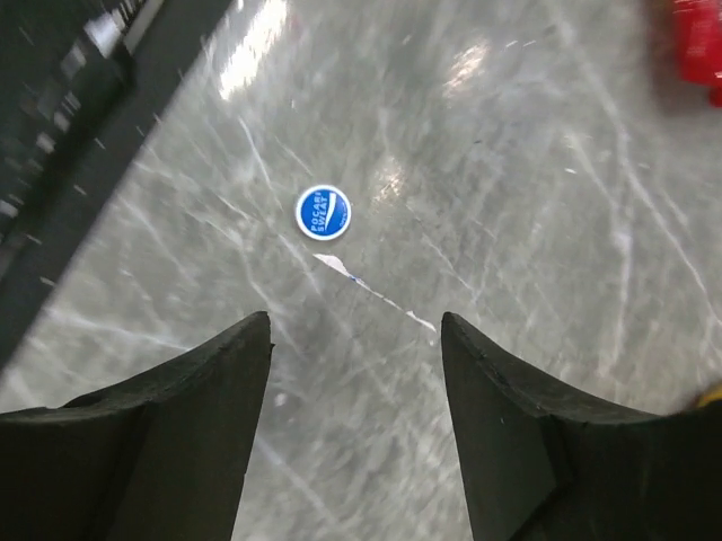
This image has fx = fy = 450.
Please work out how wide the blue cap is.
1.2 inches
Distance of the blue cap from the lens?
9.1 inches
